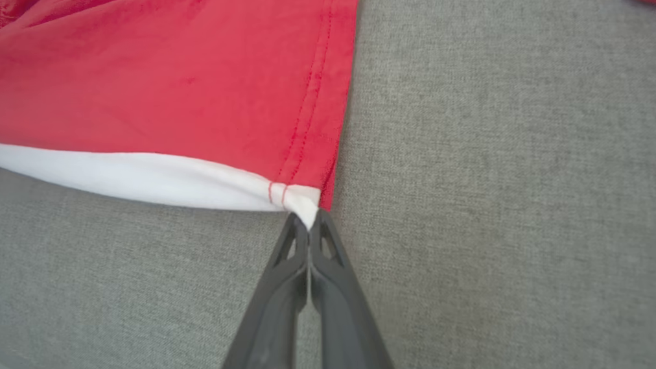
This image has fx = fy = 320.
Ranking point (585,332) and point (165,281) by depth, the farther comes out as point (165,281).
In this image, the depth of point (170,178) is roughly 5.3 inches.
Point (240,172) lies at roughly 5.1 inches from the camera.
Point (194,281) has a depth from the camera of 5.0 inches.
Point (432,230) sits 4.5 inches from the camera.
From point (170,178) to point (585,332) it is 6.2 inches.
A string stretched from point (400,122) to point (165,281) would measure 4.6 inches.
